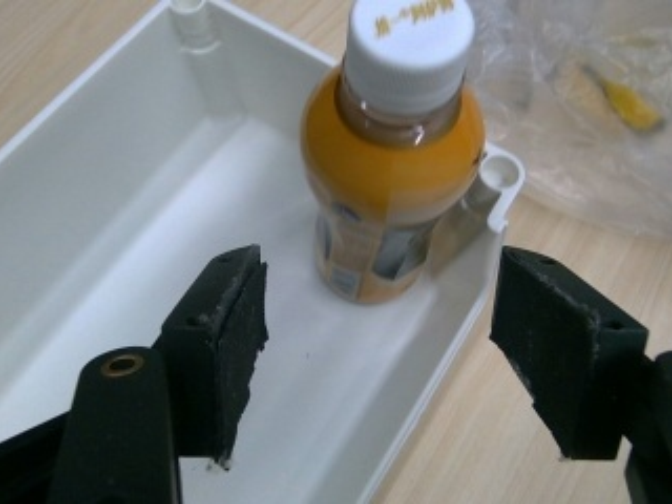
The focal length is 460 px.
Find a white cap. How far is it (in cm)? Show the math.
Position in the image: (410, 36)
Opposite edges: (345, 57), (467, 57)
Size in pixels = 467 - 345 = 122 px
Actual size: about 2.8 cm
Depth = focal length * actual size / size in pixels = 460 * 2.8 / 122 = 10.6 cm
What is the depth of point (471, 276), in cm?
22.1
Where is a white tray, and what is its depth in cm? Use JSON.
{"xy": [143, 181], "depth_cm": 27.0}
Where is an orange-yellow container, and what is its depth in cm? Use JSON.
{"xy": [391, 131], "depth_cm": 12.0}
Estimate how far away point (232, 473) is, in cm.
22.4
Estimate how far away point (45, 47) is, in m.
0.314
